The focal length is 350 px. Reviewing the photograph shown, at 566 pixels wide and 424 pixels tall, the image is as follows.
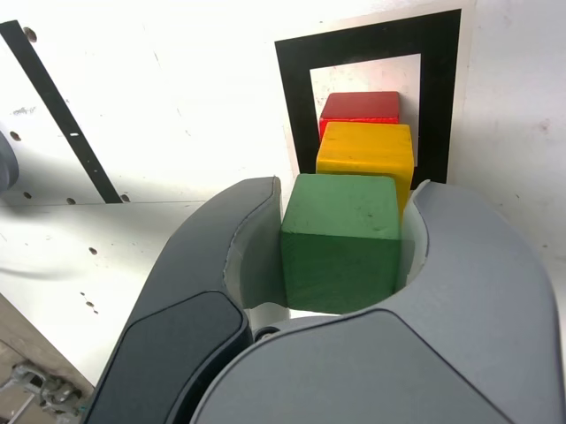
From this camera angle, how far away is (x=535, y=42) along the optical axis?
0.560 ft

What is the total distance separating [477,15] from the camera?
0.169m

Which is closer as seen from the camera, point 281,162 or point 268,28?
point 268,28

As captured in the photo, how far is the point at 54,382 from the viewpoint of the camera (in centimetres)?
277.2

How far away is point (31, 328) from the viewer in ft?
8.012

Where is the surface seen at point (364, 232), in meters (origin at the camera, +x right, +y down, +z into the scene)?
(0.027, 0.006, 0.109)

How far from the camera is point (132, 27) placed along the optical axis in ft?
0.697

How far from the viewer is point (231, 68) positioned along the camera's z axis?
21.4 centimetres

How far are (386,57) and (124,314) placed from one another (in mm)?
420

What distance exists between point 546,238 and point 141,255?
0.349 m

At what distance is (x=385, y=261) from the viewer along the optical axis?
0.360 feet

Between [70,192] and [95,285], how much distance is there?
0.145 metres

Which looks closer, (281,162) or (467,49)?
(467,49)

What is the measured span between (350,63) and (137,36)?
0.134 meters

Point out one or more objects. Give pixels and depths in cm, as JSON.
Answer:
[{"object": "table", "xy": [203, 105], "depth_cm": 23.4}, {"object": "metal fitting", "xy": [49, 389], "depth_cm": 271.0}]

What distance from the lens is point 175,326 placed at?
0.228ft

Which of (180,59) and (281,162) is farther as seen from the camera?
(281,162)

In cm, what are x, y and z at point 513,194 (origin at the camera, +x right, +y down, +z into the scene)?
(15.1, -1.2, 22.1)
